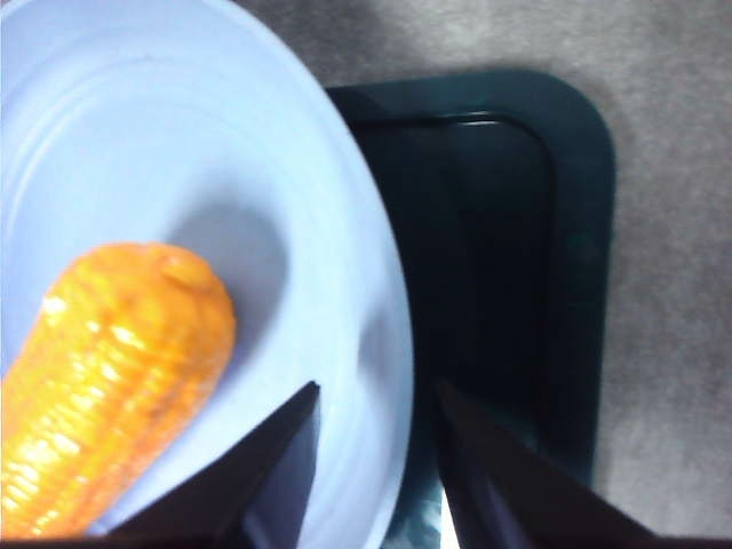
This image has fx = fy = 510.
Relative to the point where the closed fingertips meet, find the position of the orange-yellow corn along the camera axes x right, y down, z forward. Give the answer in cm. (-6.7, -0.4, 0.3)
